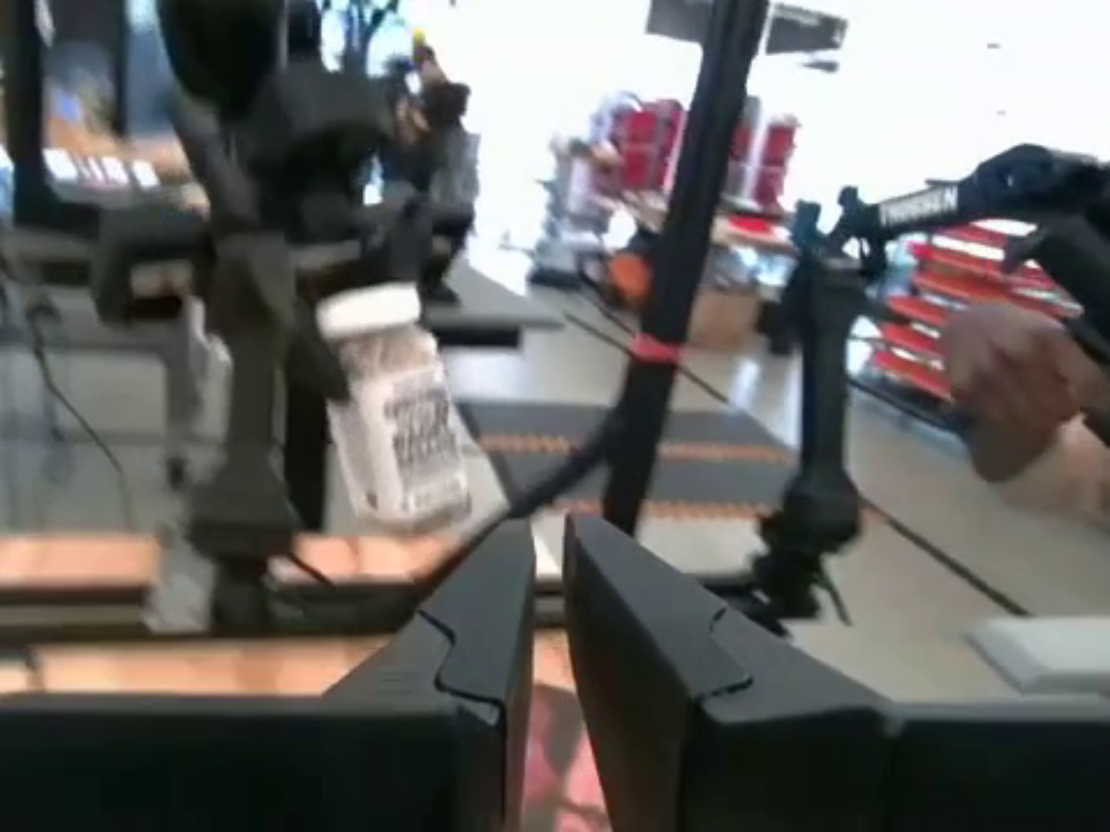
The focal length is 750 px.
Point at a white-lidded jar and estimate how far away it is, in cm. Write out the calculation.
Pixel: (394, 435)
Edges: (366, 290), (414, 528)
Apparent size = √((414 − 366)² + (528 − 290)²) = 243 px
Actual size ≈ 10.6 cm
Distance = focal length × actual size / apparent size = 750 × 10.6 / 243 = 32.7 cm
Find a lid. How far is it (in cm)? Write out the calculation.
Pixel: (354, 313)
Edges: (317, 320), (419, 300)
Apparent size = √((419 − 317)² + (320 − 300)²) = 104 px
Actual size ≈ 4.7 cm
Distance = focal length × actual size / apparent size = 750 × 4.7 / 104 = 33.9 cm
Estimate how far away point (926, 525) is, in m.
3.00
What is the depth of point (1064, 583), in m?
2.71
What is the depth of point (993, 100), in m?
4.45
